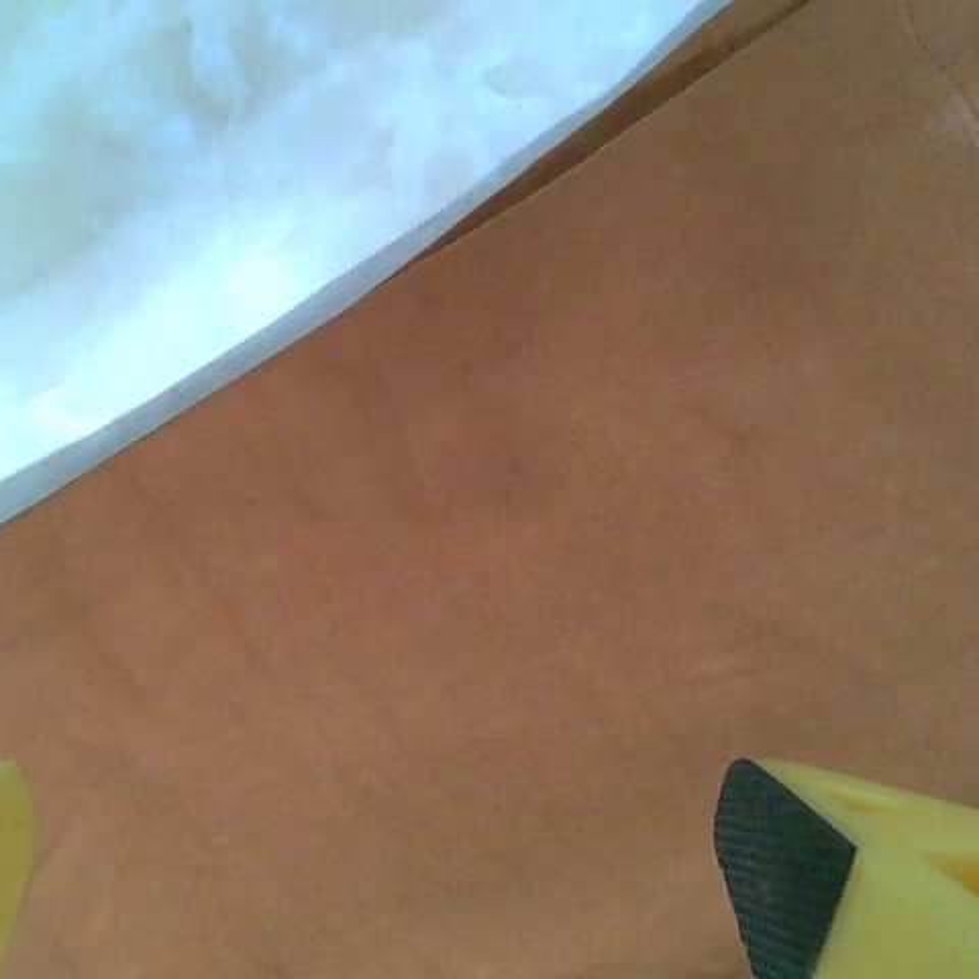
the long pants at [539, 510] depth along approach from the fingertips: 8 centimetres
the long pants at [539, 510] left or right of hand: right
